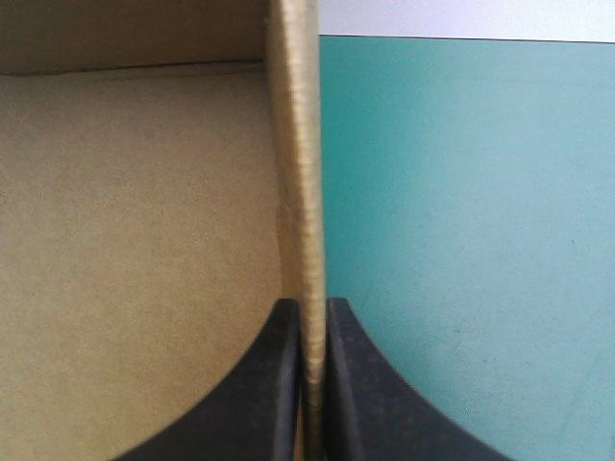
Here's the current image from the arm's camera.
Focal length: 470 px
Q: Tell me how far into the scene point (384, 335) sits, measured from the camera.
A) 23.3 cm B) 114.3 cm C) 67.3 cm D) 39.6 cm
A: D)
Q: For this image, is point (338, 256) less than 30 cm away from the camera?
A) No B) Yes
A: A)
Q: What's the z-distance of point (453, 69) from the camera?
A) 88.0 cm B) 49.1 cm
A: B)
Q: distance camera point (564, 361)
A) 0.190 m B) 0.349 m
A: B)
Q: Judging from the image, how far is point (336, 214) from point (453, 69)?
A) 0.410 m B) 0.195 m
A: B)
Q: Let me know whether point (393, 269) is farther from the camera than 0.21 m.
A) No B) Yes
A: B)
